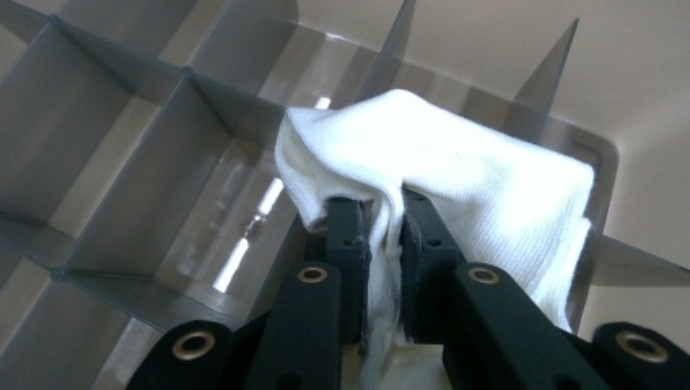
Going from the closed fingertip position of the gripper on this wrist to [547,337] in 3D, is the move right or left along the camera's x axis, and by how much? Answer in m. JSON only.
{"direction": "right", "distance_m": 0.021}

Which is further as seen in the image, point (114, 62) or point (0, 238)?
point (114, 62)

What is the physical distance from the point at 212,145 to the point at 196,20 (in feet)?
0.264

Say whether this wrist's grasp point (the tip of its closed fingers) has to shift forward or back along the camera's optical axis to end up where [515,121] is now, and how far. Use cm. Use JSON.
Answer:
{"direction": "forward", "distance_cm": 4.0}

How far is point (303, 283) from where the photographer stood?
2.62 inches

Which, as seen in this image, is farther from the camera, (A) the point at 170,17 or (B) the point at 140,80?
(A) the point at 170,17

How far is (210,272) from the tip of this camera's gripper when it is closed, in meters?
0.083

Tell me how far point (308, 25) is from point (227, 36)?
0.194ft

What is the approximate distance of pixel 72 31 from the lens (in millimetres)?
131

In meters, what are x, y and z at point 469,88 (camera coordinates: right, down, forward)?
(0.061, -0.052, 0.172)

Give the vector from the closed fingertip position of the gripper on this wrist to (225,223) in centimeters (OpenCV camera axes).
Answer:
(-6.3, 0.5, 4.5)

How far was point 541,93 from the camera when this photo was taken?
13.1cm

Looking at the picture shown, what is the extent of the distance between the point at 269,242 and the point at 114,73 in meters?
0.102

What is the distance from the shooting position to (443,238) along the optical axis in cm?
7.7

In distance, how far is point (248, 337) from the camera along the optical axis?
0.062 metres

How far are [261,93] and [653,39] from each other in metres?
0.155

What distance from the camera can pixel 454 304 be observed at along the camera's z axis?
6.8cm

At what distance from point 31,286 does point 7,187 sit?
4.6 cm

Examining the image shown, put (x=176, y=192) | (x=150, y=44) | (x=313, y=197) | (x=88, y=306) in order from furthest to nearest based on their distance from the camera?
1. (x=150, y=44)
2. (x=176, y=192)
3. (x=88, y=306)
4. (x=313, y=197)

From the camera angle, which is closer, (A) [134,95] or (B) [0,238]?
(B) [0,238]

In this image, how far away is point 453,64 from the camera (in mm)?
165

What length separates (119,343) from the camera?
0.482 feet

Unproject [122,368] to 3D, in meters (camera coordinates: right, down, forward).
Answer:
(-0.092, 0.072, 0.145)

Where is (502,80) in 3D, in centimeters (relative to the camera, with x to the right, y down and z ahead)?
(7.2, -5.3, 16.2)

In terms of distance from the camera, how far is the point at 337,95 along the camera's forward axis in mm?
173

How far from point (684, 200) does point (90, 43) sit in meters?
0.240

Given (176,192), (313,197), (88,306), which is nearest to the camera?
(313,197)
